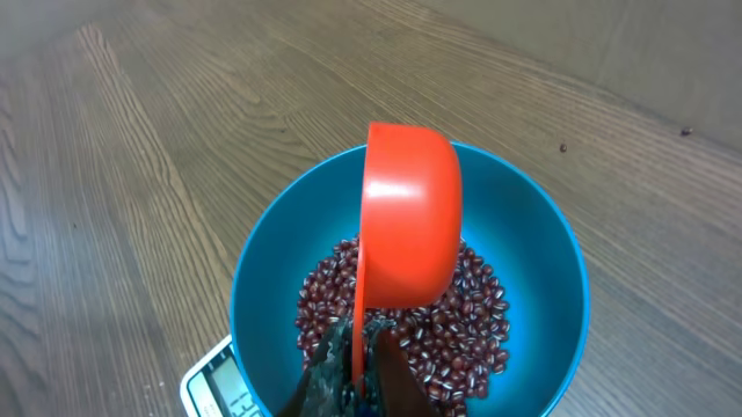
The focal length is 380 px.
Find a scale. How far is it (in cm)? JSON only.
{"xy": [215, 393], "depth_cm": 24.7}
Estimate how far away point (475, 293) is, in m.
0.221
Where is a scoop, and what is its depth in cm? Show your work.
Pixel: (410, 196)
Endpoints: (360, 251), (456, 257)
Size in the image = sqrt((456 - 360)^2 + (257 - 251)^2) = 96 px
True size: about 2.8 cm
Distance from the camera = focal length * true size / size in the image = 380 * 2.8 / 96 = 11.1 cm
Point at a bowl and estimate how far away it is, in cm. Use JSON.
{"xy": [516, 231], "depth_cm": 21.2}
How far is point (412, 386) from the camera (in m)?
0.063
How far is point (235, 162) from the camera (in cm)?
39.5
